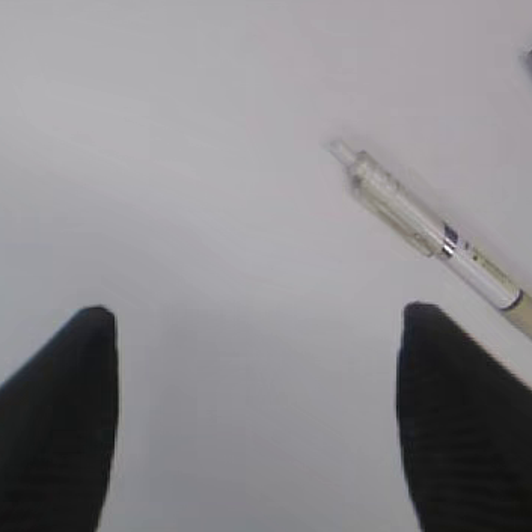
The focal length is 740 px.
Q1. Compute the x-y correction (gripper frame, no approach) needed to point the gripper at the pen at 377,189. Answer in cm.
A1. Move 4.7 cm to the right and 3.8 cm down.

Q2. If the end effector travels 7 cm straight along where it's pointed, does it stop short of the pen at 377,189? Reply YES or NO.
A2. YES

